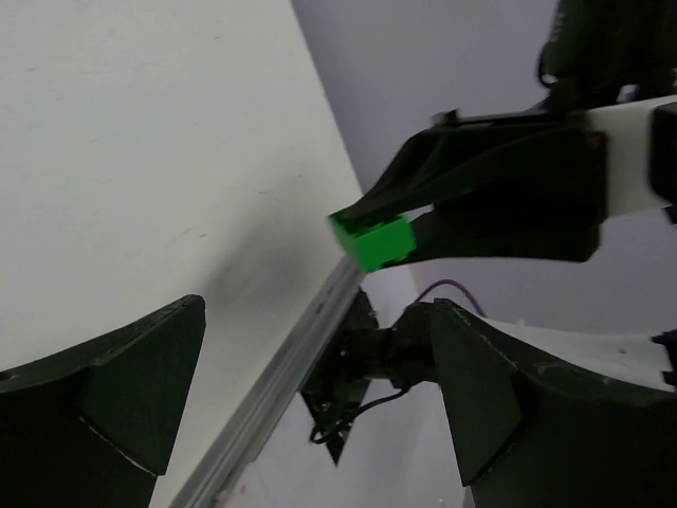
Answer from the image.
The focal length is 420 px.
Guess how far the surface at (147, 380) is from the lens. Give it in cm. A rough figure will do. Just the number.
10
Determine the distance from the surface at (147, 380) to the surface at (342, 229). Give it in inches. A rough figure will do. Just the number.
6
